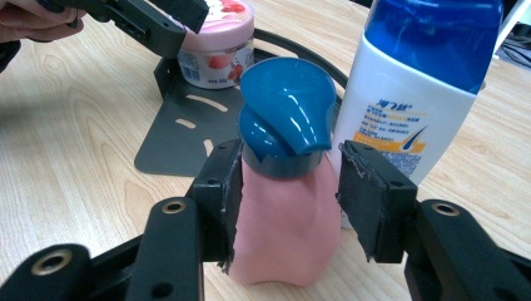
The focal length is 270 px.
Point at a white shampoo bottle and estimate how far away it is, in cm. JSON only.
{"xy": [406, 113], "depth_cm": 12.1}
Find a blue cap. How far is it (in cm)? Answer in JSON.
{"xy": [288, 107], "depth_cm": 7.3}
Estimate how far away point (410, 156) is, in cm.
14.2
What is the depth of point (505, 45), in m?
1.533
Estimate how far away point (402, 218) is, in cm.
7.2
